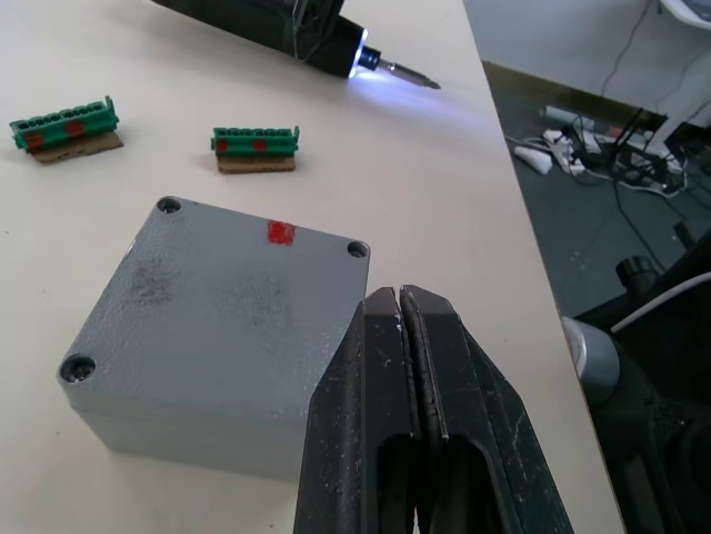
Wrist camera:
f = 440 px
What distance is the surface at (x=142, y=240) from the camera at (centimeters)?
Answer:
12.9 cm
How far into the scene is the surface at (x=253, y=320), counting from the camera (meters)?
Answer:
0.121 m
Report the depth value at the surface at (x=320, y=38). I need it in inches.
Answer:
10.6 in
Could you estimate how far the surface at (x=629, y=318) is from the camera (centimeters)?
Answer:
38.1 cm
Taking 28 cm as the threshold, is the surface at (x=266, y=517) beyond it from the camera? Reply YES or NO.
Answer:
NO
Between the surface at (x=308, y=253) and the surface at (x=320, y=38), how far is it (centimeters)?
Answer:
18.7 cm
